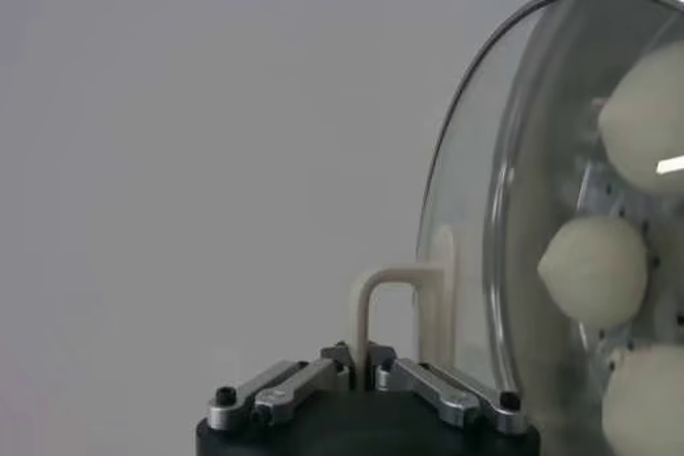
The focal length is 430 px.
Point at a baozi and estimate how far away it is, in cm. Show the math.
Pixel: (594, 271)
Edge pixels: (592, 216), (592, 327)
Size in the image = 327 - 216 = 111 px
Physical size ≈ 7.1 cm
Depth = focal length × physical size / size in the image = 430 × 7.1 / 111 = 27.5 cm
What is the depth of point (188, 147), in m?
0.551
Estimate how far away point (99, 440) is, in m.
0.540
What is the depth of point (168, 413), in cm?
54.0
